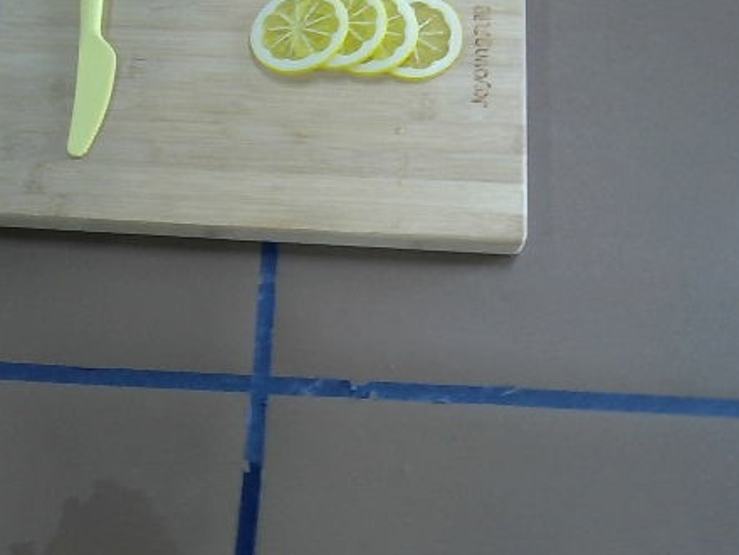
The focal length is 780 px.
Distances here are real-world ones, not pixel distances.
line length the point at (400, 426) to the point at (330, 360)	5.2 centimetres
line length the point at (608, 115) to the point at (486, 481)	23.4 centimetres
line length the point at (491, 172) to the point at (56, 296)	25.8 centimetres
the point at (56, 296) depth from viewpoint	43.2 centimetres
